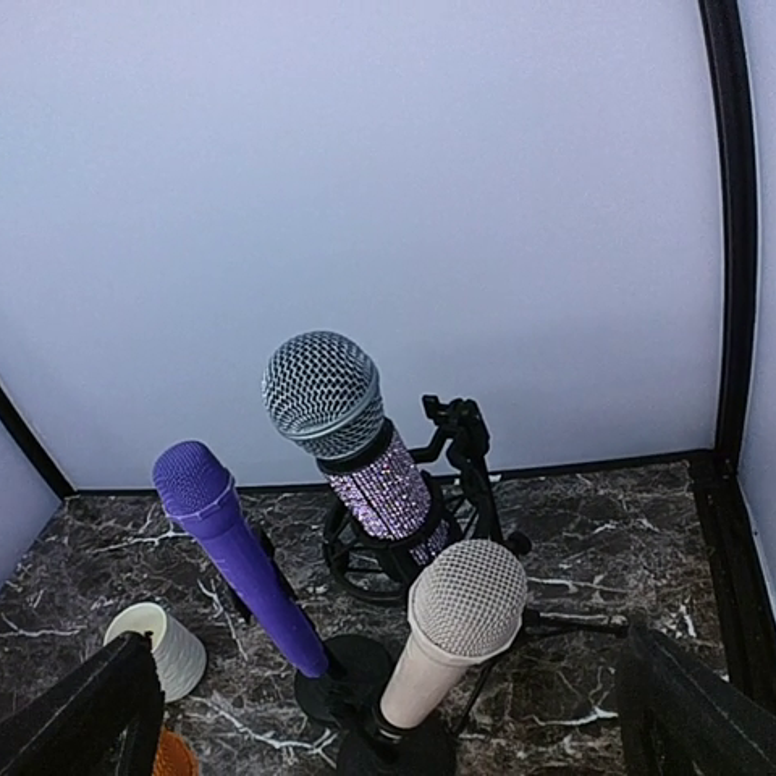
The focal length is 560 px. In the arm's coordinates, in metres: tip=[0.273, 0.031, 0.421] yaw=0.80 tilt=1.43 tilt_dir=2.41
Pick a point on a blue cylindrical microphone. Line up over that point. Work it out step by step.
Blue cylindrical microphone: at (193, 480)
Going straight down, the gripper lands: below the picture
Offset right in the picture ≈ -0.146 m
Offset up in the picture ≈ 0.180 m
Picture right, in the arm's axes = (cos(yaw), sin(yaw)) = (cos(0.80), sin(0.80)) = (0.697, 0.717)
Picture up, in the arm's axes = (-sin(yaw), cos(yaw)) = (-0.717, 0.697)
Move = offset right × picture right + offset up × picture up = -0.146 × (0.697, 0.717) + 0.180 × (-0.717, 0.697) = (-0.231, 0.021) m
New position = tip + move = (0.273, 0.031) + (-0.231, 0.021) = (0.042, 0.052) m
Length of the move = √((-0.231)² + 0.021²) = 0.232 m
Lined up to begin with (within 0.02 m)? 0.232 ≥ 0.02, so no
